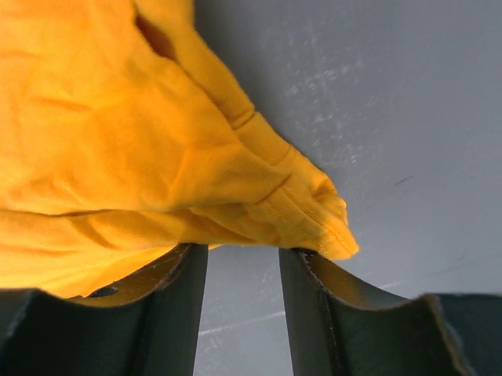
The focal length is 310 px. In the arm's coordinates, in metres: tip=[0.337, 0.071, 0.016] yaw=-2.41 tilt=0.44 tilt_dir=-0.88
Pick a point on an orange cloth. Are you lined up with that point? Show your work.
Orange cloth: at (138, 152)
Going straight down, the gripper lands at: (243, 232)
Gap right in the picture ≈ -0.040 m
Gap up in the picture ≈ 0.044 m
Picture right, in the arm's axes = (cos(yaw), sin(yaw)) = (cos(-2.41), sin(-2.41)) = (-0.744, -0.668)
Picture up, in the arm's axes = (-sin(yaw), cos(yaw)) = (0.668, -0.744)
Move = gap right * picture right + gap up * picture up = -0.040 * (-0.744, -0.668) + 0.044 * (0.668, -0.744) = (0.059, -0.006) m
Goal = tip + move = (0.337, 0.071) + (0.059, -0.006) = (0.396, 0.065) m
Length of the move = sqrt(0.059^2 + (-0.006)^2) = 0.059 m
Lined up (within 0.02 m)? 0.059 >= 0.02, so no
